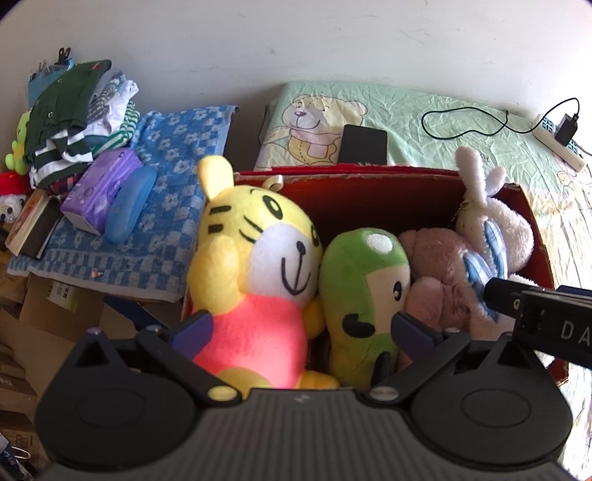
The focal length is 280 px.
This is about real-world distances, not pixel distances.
how far away is the point at (359, 253) from the point at (440, 170)

109 mm

What's the camera's distance to the point at (494, 164)?

393 mm

Depth of the point at (440, 170) from the viewer?

215 mm

If I'm looking through this camera, how far away is the point at (333, 342)?

199 mm

Let me know the depth of the point at (359, 253).

193 mm

